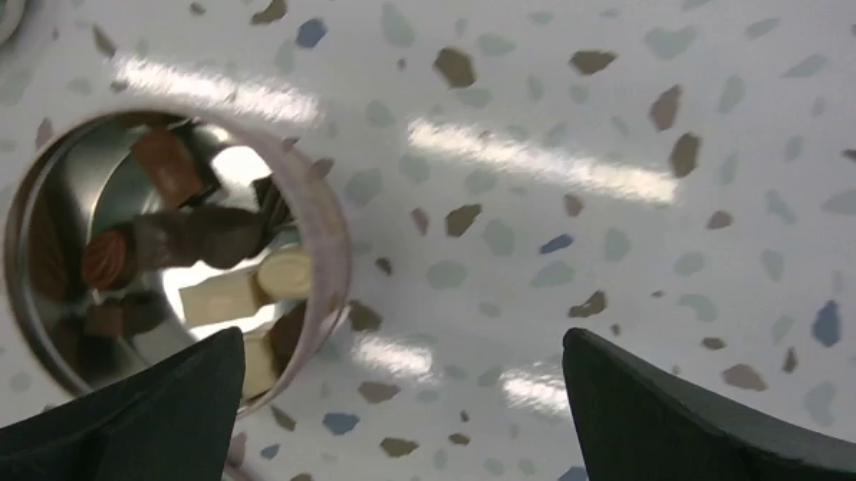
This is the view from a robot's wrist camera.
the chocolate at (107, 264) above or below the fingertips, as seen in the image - above
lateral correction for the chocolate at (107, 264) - left by 6 inches
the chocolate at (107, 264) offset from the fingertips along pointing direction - 4 inches
